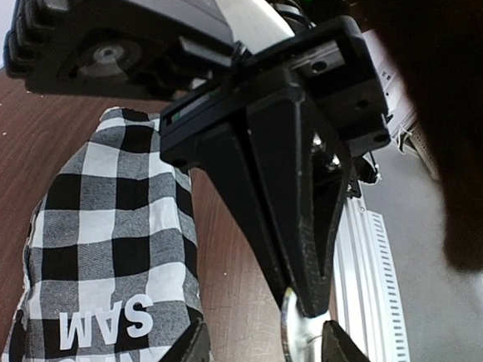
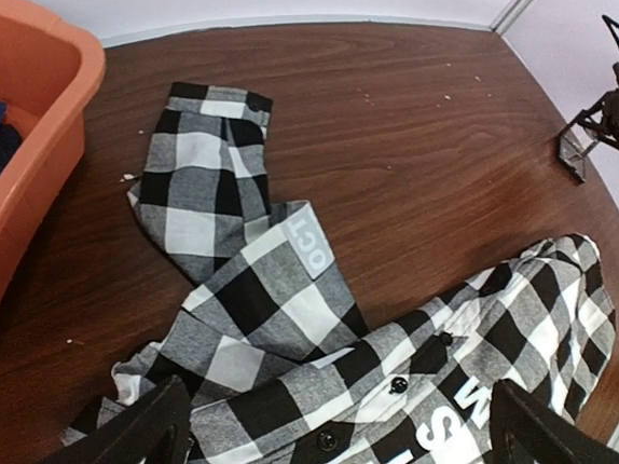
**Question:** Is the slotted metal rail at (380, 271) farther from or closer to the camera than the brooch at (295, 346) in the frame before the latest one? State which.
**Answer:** Farther

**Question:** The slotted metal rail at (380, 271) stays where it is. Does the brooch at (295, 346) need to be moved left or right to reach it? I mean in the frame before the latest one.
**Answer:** Right

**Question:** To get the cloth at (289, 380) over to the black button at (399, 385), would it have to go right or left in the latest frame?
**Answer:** Right

